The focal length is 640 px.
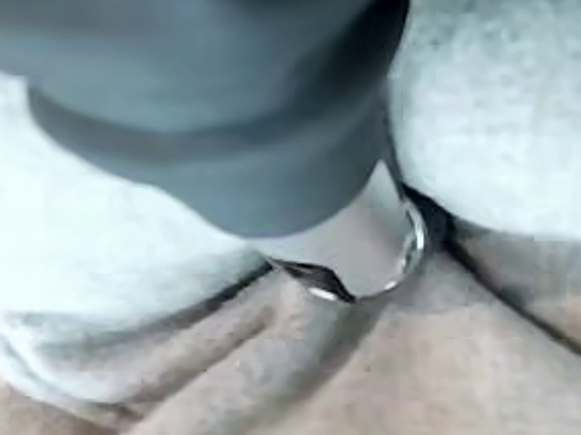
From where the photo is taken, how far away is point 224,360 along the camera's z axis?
0.12 m

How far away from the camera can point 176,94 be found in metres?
0.07

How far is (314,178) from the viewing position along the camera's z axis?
86 millimetres

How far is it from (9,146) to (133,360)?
0.140ft

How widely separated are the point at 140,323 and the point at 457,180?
60 millimetres

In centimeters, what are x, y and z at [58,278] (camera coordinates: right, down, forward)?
(-3.5, 0.9, 10.8)

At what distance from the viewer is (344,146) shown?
8.4 cm

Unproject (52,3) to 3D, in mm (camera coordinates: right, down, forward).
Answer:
(-22, -20, 67)

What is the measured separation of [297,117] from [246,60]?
1.1 cm

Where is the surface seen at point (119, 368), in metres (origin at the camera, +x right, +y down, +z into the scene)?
(-0.029, 0.027, 0.122)

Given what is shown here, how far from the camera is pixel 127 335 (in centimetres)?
12.0

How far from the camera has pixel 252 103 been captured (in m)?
0.07

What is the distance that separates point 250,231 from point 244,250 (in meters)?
0.01

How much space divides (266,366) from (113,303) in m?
0.03

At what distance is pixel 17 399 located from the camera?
137mm

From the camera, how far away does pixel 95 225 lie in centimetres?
10.2

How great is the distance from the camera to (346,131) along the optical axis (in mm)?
83

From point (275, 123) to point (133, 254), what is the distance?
3.6cm
